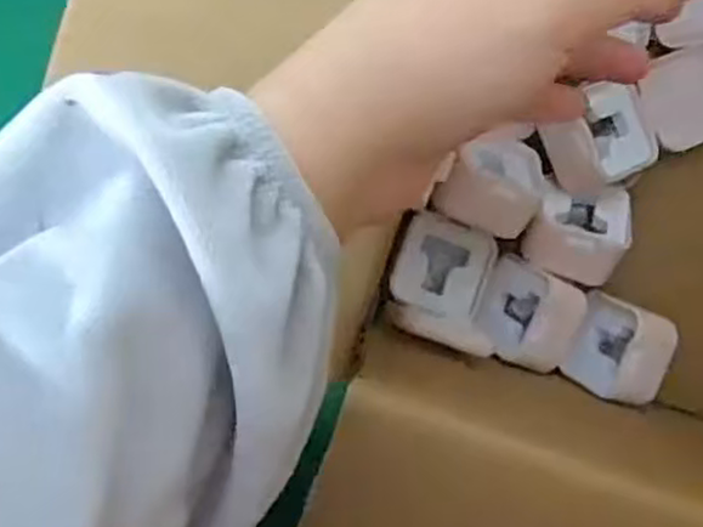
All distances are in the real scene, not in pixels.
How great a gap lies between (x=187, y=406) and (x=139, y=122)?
62 millimetres

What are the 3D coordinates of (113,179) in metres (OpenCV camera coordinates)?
(-0.054, -0.019, 0.195)

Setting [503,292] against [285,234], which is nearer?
[285,234]

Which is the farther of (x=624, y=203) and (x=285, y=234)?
(x=624, y=203)

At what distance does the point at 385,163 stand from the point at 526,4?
0.166ft

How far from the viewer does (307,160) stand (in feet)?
0.653

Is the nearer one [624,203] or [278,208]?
[278,208]

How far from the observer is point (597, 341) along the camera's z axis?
50.4cm

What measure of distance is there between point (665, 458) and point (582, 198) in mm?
177

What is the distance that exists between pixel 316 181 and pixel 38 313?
68 millimetres

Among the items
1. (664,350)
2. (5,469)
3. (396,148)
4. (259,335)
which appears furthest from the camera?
(664,350)

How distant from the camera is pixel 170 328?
0.181 m

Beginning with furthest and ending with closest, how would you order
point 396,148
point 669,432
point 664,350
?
point 669,432 → point 664,350 → point 396,148

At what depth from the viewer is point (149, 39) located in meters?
0.319

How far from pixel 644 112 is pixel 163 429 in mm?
383

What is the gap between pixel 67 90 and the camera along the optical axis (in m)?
0.192

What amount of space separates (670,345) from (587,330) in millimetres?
47

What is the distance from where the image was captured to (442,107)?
0.683ft

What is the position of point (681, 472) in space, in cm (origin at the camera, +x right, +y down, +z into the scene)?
(20.7, 13.1, 52.9)

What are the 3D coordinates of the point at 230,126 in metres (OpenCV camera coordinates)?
(-0.027, -0.030, 0.188)

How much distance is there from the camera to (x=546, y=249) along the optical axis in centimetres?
48.0

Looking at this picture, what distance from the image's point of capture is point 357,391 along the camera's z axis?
0.332 metres

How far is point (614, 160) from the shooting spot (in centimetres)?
48.2
